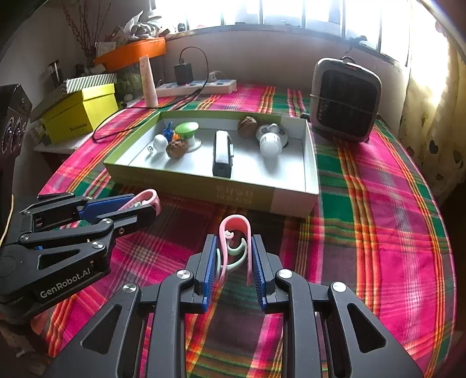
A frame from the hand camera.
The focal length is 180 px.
Hey, how wide's the walnut at (246, 126)? -> 2.6 centimetres
In the real world, how wide is the round white gadget at (271, 143)? -> 2.6 centimetres
